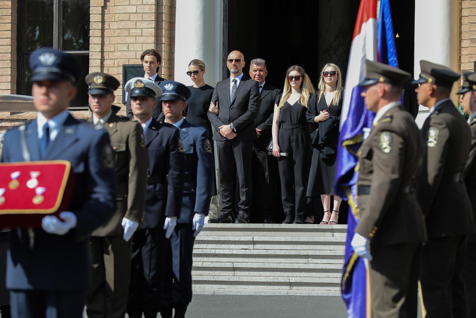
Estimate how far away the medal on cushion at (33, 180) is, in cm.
617.2
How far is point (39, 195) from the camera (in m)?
6.102
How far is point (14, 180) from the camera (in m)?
6.211
